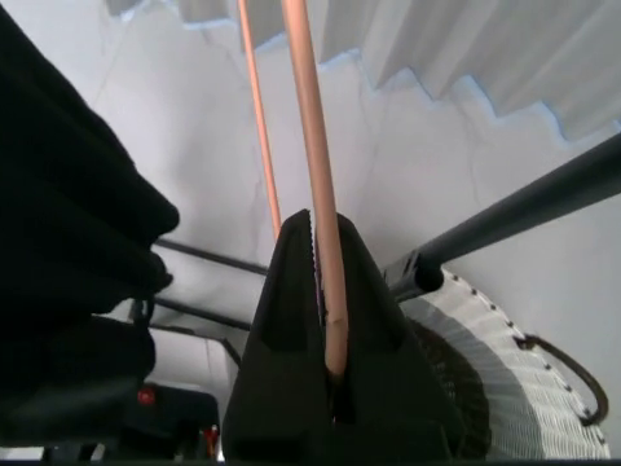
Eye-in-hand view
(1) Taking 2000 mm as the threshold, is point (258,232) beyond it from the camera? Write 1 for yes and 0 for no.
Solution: 0
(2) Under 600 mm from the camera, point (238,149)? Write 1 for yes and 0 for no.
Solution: 0
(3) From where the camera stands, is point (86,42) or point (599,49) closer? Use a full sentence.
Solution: In the comparison between point (86,42) and point (599,49), the closer to the camera is point (599,49).
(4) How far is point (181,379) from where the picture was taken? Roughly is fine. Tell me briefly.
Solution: The camera depth at point (181,379) is 765 mm.
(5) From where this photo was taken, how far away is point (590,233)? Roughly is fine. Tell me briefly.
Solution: Point (590,233) has a depth from the camera of 1210 mm.
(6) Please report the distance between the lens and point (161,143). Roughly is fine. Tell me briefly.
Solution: The camera sees point (161,143) at a depth of 1130 mm.
